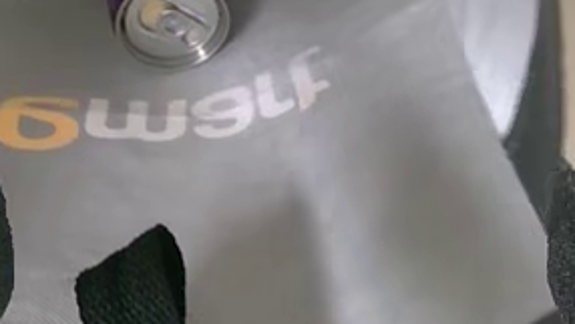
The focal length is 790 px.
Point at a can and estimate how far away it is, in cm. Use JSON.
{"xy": [171, 17], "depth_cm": 38.3}
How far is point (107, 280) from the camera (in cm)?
21.5
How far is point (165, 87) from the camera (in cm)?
38.2
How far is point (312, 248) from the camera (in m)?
0.283
